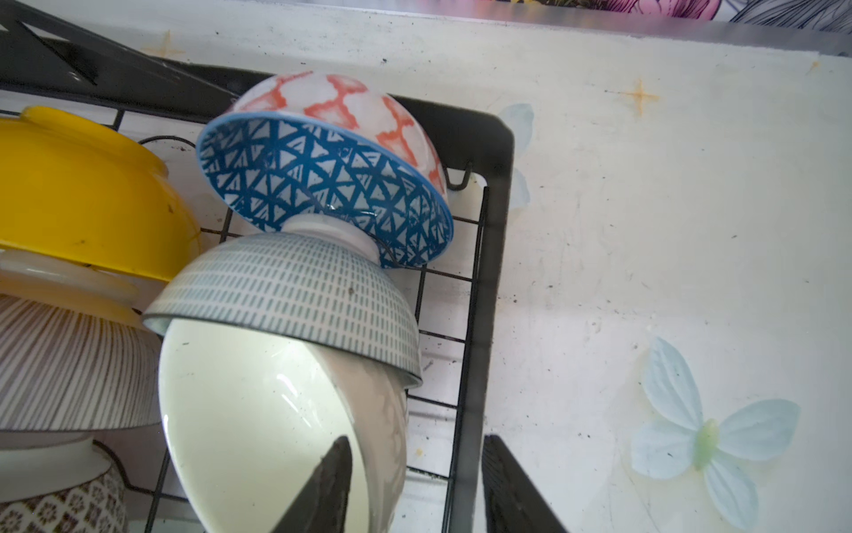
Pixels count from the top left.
After a pan to centre the pale teal bowl seen at 295,285 that goes twice as far as needed, on which side of centre does the pale teal bowl seen at 295,285 end up, left or right?
a: right
b: left
a
Suppose the image is cut in two down the middle and only the right piece is saved. Is the part of the yellow bowl seen at 83,193 in the saved piece?
a: yes
b: no
b
